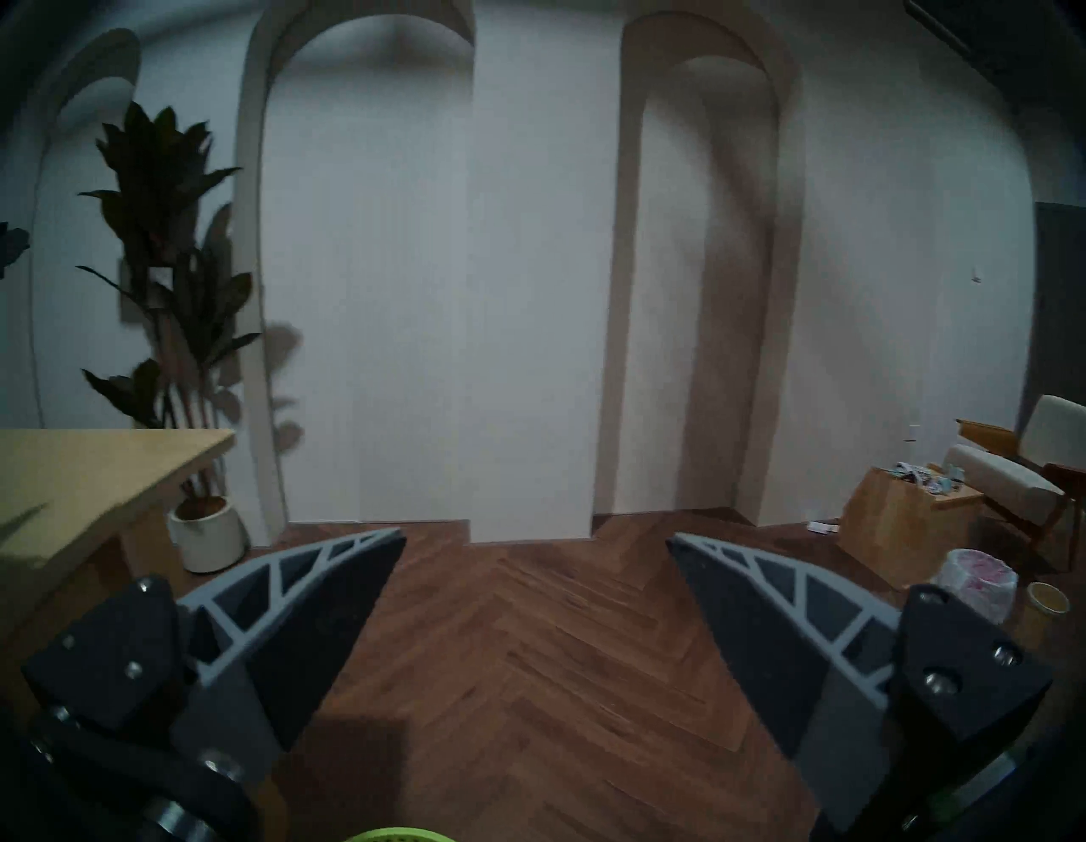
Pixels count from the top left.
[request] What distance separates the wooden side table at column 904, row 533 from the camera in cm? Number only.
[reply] 129.7
